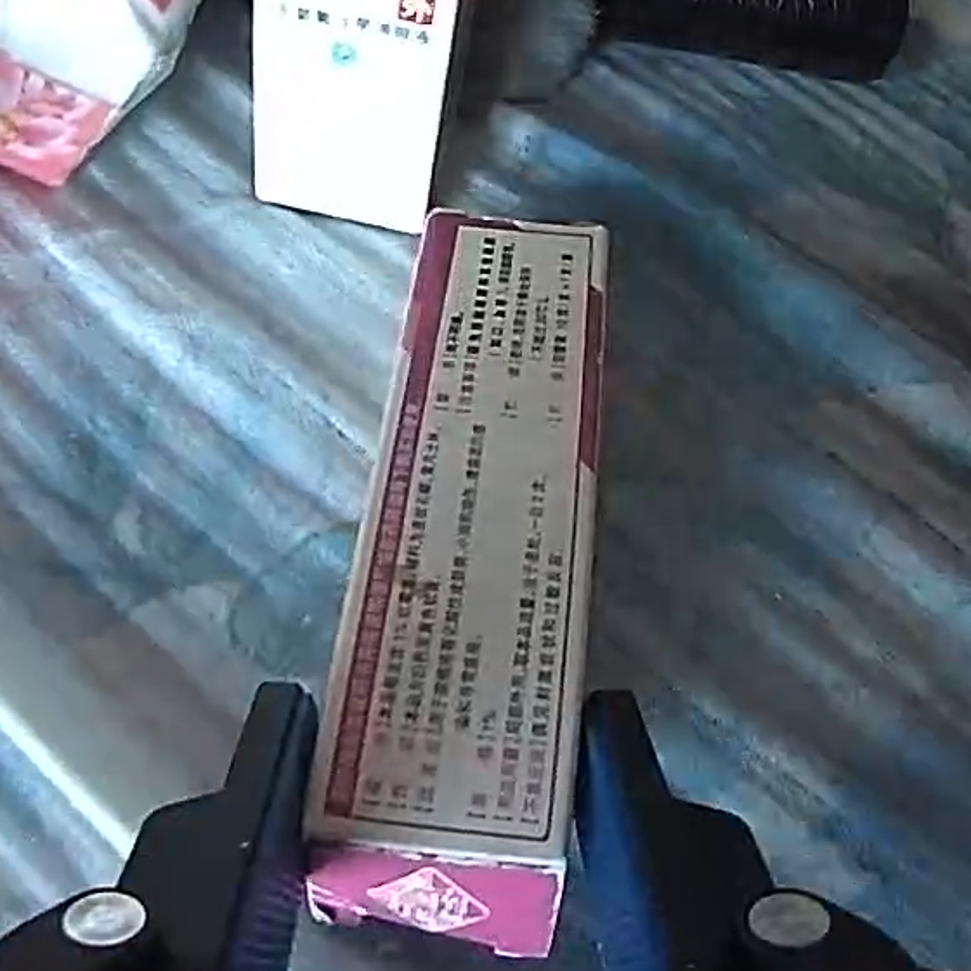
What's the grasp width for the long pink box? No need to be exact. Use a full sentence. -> From the image, the width of the long pink box is estimated at 3 centimeters.
